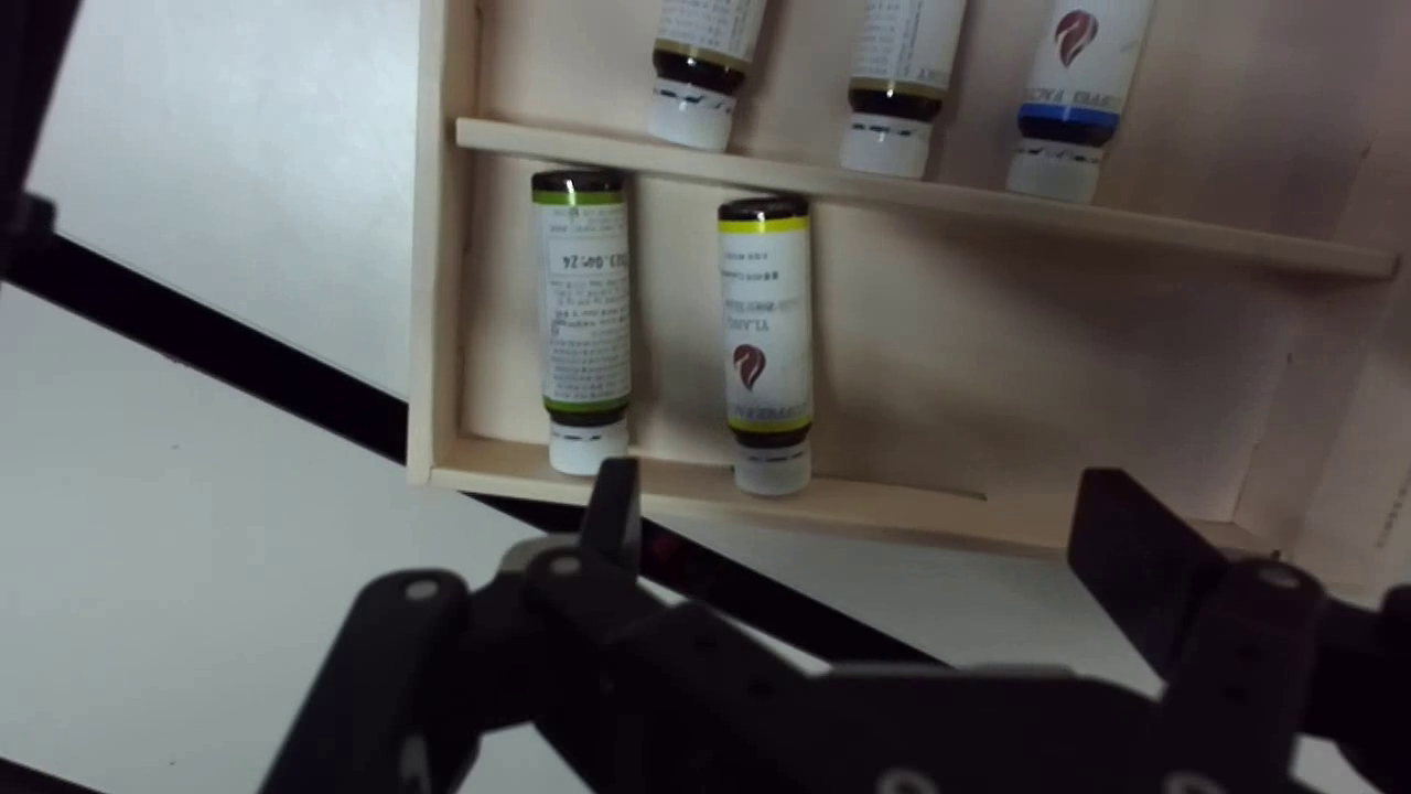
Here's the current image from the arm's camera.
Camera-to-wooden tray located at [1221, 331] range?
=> About 240 millimeters.
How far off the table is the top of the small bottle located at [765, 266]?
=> About 26 millimeters.
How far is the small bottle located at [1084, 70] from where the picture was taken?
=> About 194 millimeters.
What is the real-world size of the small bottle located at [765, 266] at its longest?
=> About 80 millimeters.
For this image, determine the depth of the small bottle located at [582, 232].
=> About 198 millimeters.
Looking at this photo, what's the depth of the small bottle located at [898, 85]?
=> About 192 millimeters.
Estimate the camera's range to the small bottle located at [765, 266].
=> About 203 millimeters.
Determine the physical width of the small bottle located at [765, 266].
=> About 23 millimeters.
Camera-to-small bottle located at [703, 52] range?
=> About 188 millimeters.
